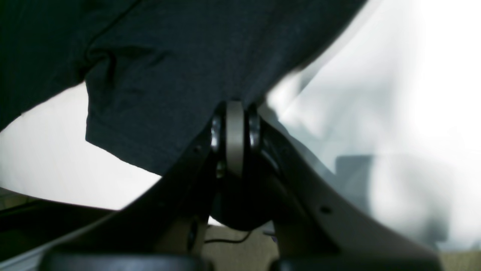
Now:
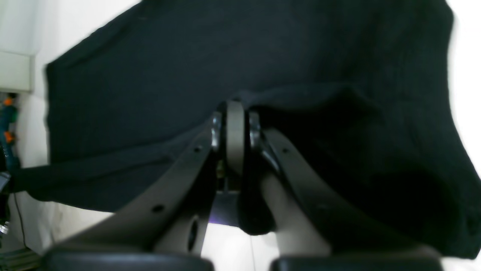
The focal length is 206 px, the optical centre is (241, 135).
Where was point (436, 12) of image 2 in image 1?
out of view
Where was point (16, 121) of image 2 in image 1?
out of view
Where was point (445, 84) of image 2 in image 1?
out of view
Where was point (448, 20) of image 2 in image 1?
out of view
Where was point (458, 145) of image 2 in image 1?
out of view
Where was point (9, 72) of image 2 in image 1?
out of view
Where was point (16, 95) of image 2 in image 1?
out of view
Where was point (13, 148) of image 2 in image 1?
out of view
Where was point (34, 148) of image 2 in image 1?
out of view
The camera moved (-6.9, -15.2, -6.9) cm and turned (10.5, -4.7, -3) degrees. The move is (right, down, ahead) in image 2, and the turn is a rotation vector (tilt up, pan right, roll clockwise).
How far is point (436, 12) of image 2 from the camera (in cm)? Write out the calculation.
Same point in image 1: out of view, so can't triangulate
Depth ~ 13.6 cm
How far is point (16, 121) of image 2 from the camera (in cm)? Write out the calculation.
Same point in image 1: out of view, so can't triangulate
Depth ~ 63.3 cm
